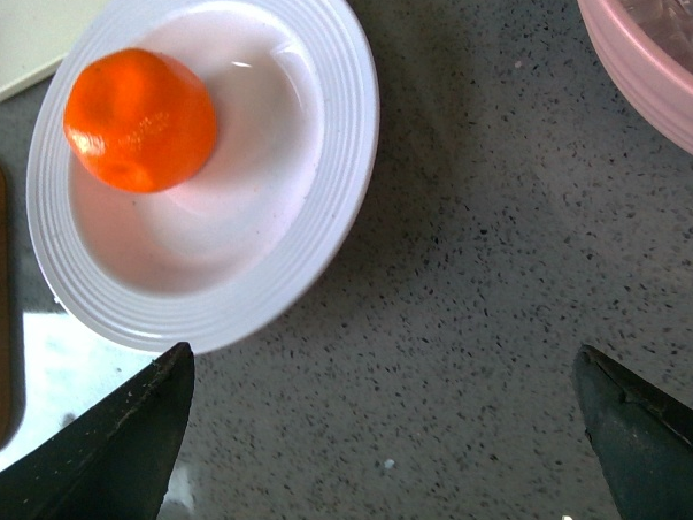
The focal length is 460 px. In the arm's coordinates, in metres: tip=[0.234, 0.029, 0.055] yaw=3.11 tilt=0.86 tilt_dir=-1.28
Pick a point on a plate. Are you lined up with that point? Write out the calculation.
Plate: at (199, 261)
Where the gripper would land if it went straight down: (450, 374)
Error right in the image ~ -0.130 m
Error up in the image ~ 0.059 m
Image right, in the arm's axes = (cos(yaw), sin(yaw)) = (cos(3.11), sin(3.11)) = (-1.000, 0.032)
Image up, in the arm's axes = (-sin(yaw), cos(yaw)) = (-0.032, -1.000)
Move = error right * image right + error up * image up = -0.130 * (-1.000, 0.032) + 0.059 * (-0.032, -1.000) = (0.128, -0.063) m
New position = tip + move = (0.234, 0.029) + (0.128, -0.063) = (0.362, -0.034) m
Length of the move = sqrt(0.128**2 + (-0.063)**2) = 0.143 m
Lined up (within 0.02 m)? 0.143 >= 0.02, so no
